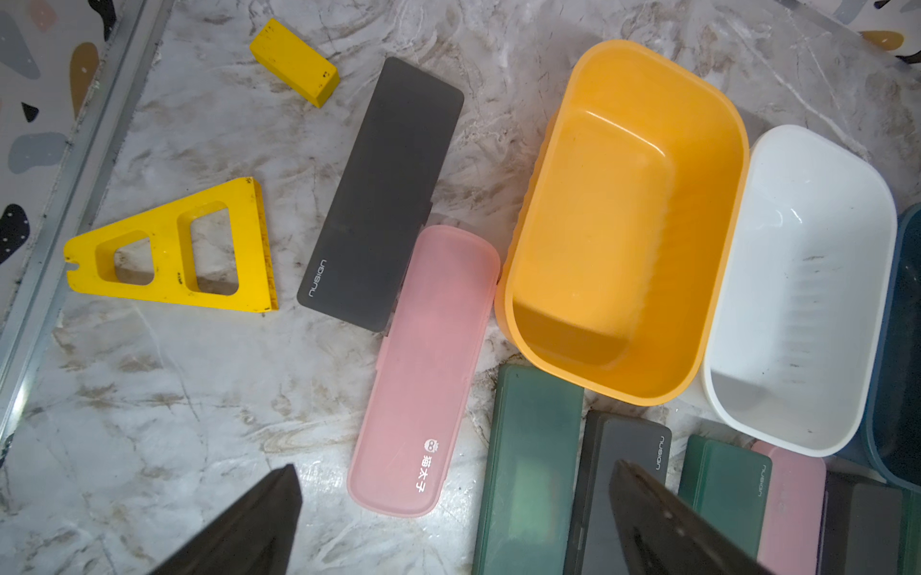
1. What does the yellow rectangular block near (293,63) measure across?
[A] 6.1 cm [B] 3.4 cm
B
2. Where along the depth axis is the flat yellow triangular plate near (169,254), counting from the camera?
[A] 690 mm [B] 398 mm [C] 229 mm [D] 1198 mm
C
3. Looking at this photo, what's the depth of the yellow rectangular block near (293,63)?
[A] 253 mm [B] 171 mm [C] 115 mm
A
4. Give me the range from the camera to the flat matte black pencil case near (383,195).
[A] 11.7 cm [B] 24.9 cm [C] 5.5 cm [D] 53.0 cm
B
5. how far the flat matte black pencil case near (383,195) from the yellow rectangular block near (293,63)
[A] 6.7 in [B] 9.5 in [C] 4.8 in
C
